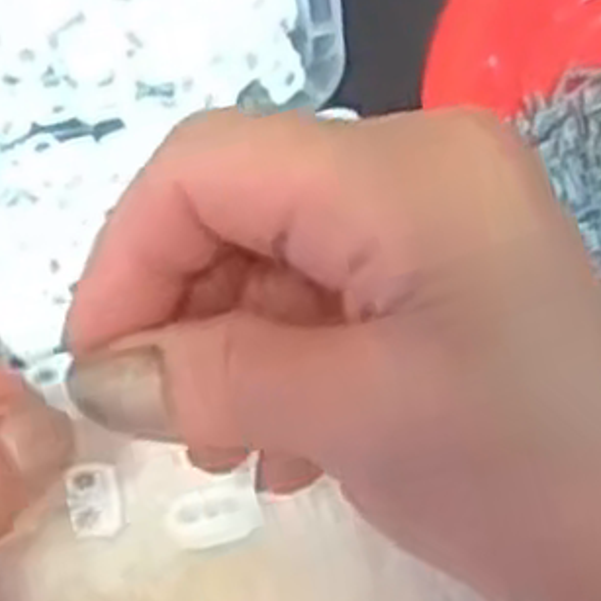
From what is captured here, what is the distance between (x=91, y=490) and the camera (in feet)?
1.091

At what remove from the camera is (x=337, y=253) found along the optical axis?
23.0 centimetres

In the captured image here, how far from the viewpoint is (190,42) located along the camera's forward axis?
1.317 feet

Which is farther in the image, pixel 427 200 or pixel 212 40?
pixel 212 40

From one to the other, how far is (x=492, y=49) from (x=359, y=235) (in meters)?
0.199

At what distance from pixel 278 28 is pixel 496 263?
20.2 centimetres

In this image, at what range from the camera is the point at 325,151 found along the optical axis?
0.748ft

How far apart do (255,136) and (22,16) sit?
0.605ft

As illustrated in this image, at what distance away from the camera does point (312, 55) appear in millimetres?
401

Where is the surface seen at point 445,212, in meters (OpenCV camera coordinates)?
(0.022, -0.013, 0.218)

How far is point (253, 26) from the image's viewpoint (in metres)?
0.402

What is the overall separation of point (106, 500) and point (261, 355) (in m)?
0.103

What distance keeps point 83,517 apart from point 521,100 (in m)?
0.177

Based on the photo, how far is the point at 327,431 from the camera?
0.770 ft

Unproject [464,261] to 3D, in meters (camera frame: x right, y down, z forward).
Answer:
(0.025, -0.006, 0.217)

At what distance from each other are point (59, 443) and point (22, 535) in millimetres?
59

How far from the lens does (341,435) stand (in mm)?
233

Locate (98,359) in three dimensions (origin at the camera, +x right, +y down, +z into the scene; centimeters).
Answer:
(-3.6, 1.1, 26.0)

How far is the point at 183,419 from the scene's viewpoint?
254 mm
